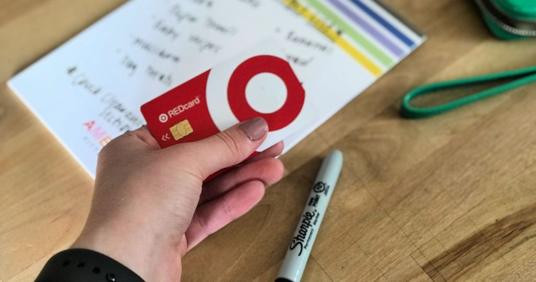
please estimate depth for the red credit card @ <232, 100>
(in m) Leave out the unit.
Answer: 0.376
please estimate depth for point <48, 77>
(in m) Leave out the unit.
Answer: 0.418
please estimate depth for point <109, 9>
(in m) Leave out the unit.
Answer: 0.444
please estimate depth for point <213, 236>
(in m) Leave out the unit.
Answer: 0.376
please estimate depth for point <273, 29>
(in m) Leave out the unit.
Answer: 0.432
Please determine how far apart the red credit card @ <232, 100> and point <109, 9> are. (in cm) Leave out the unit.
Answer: 12.5
